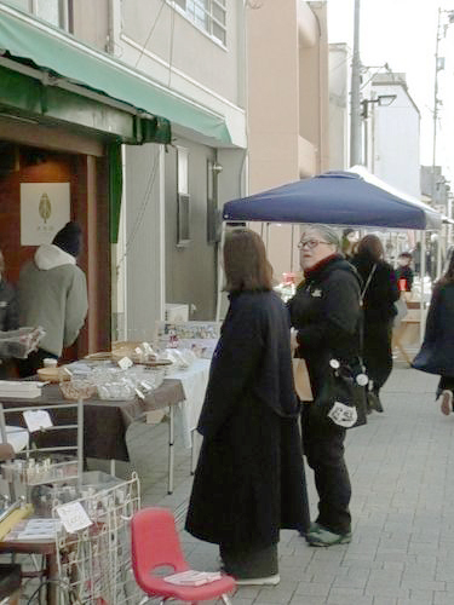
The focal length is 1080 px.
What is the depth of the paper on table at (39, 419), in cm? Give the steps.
Endpoints: (24, 421), (52, 421)
Actual size ≈ 16.5 cm
Size in pixels = 52 − 24 = 28 px
Depth = focal length × actual size ÷ size in pixels = 1080 × 16.5 ÷ 28 = 636.4 cm
